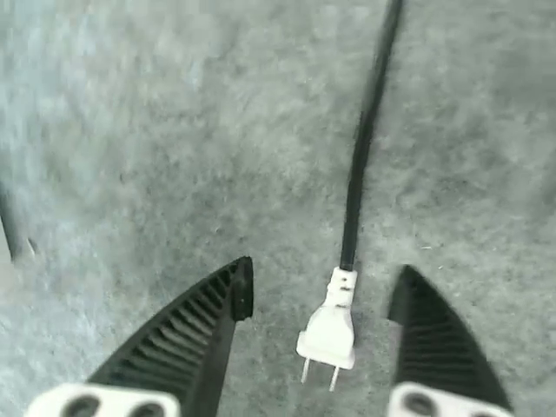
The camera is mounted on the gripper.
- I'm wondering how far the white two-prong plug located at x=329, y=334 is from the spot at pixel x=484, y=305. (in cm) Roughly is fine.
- 6 centimetres.
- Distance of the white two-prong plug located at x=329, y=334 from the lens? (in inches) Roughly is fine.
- 6 inches.
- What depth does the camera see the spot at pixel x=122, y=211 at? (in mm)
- 182 millimetres.
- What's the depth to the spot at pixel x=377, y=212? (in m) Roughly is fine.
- 0.15 metres.
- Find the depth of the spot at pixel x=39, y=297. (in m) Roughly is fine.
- 0.20 metres.
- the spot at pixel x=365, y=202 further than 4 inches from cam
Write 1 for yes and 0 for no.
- 1
